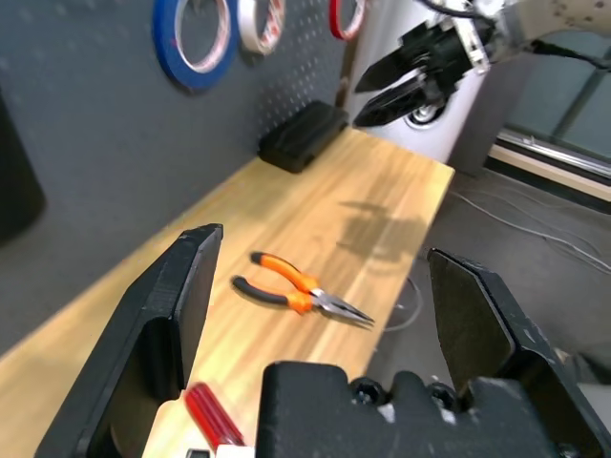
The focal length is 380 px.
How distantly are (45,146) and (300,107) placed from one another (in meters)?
0.45

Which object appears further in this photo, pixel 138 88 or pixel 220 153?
pixel 220 153

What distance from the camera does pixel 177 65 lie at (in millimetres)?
354

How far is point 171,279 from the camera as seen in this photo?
0.09 meters

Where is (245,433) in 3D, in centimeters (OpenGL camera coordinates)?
(-5.1, -17.9, -33.1)

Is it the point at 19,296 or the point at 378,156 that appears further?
the point at 378,156

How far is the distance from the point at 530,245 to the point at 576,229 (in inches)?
11.03

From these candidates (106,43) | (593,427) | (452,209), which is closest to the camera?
(593,427)

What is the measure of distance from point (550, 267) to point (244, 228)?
131.8 cm

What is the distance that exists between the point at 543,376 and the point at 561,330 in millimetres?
1372

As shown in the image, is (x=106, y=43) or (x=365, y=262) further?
(x=365, y=262)

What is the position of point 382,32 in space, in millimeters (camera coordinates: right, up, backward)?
(190, 480, -907)

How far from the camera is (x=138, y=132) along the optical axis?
0.36 metres

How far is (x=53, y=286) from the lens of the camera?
0.34 metres

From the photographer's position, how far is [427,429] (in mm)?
55

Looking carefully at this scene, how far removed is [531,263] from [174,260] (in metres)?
1.56

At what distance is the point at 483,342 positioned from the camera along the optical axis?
3.64 inches

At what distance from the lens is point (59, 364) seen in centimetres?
35.4

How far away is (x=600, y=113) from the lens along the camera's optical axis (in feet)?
5.33

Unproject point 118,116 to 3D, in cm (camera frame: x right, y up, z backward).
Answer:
(-16.5, 10.2, -33.6)

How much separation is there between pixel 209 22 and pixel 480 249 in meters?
1.33

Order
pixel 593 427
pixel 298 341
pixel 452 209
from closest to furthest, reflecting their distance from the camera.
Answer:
pixel 593 427 < pixel 298 341 < pixel 452 209

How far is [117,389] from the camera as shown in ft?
0.22
